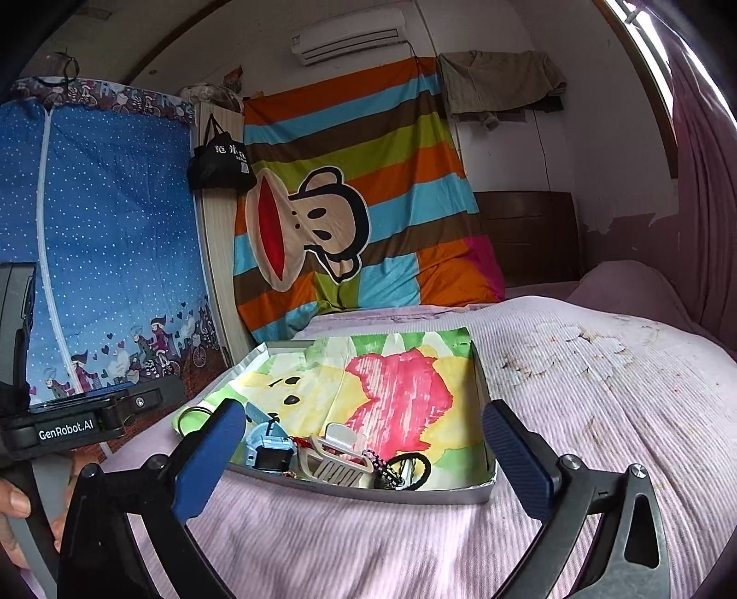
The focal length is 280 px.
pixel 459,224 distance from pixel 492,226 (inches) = 10
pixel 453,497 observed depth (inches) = 7
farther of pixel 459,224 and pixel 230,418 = pixel 459,224
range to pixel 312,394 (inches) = 15
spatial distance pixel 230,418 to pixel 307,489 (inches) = 7
